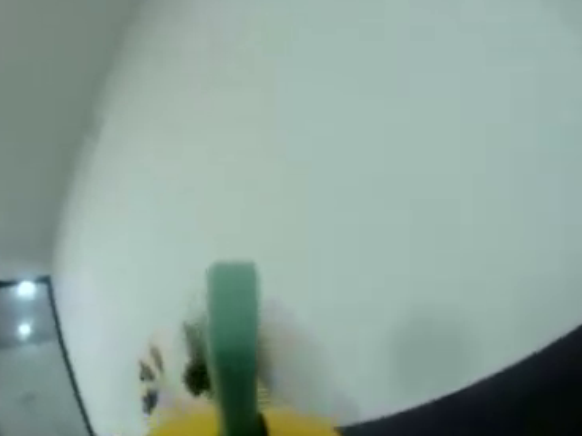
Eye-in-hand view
So how far away from us is pixel x=168, y=57 in this picture? 97.1 cm.
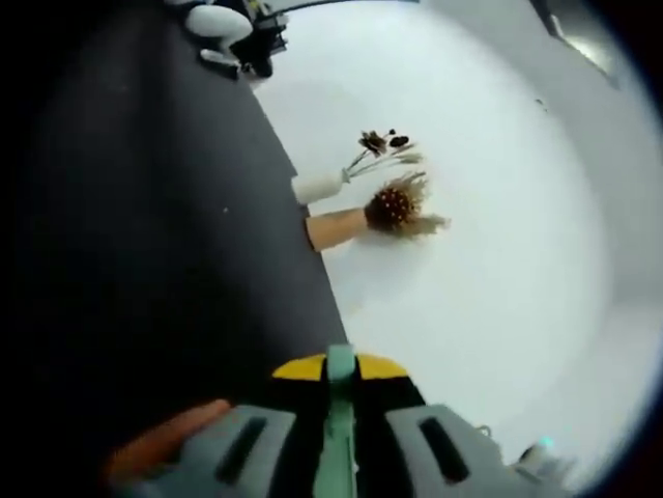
So how far away from us is pixel x=161, y=257 in this picture? 7.3 cm.
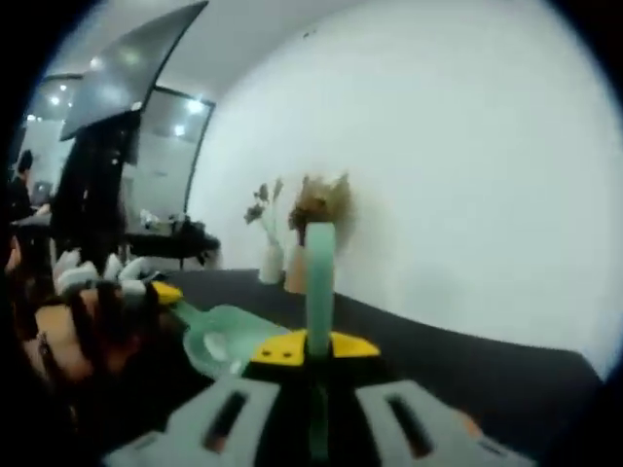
So how far away from us is pixel x=305, y=203 in this picture? 56.7 cm.
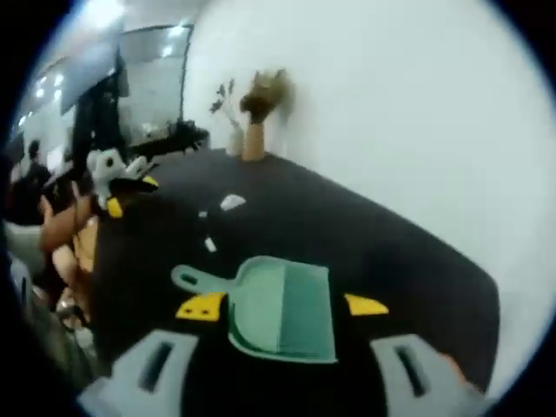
So how far away from us is the tabletop at pixel x=382, y=252 in this picture? 29.7 cm.
